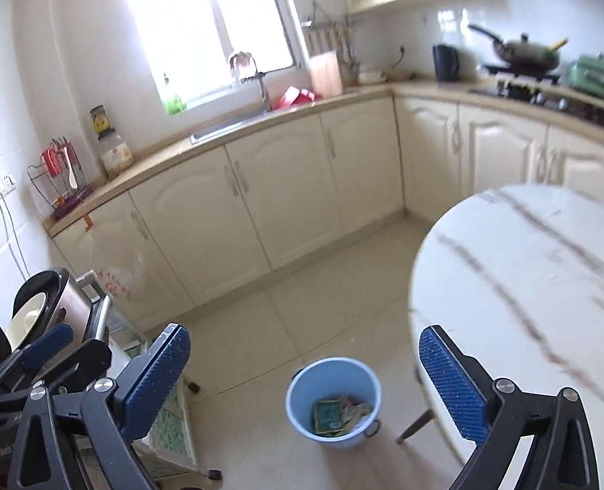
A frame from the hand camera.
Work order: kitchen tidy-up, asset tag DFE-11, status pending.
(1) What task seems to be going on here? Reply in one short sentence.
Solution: A gripper appears to be moving through a kitchen, perhaps to tidy up or put something in the bin.
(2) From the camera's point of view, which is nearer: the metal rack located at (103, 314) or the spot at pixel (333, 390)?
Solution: For the metal rack located at (103, 314) versus the spot at pixel (333, 390), closer to the camera is the metal rack located at (103, 314).
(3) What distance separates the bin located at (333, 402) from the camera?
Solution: Measured from the camera, the bin located at (333, 402) is 759 mm away.
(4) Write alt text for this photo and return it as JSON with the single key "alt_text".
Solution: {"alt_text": "A kitchen with cream cabinets along the walls, a window above the sink, a white marbled table and a container on the tiled floor, seen between two gripper fingers."}
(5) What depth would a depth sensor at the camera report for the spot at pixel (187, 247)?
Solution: By my estimate, the spot at pixel (187, 247) is 1139 mm from the camera.
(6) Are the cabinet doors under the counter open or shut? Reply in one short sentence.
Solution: The cabinet doors under the counter are shut.
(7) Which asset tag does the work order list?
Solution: DFE-11
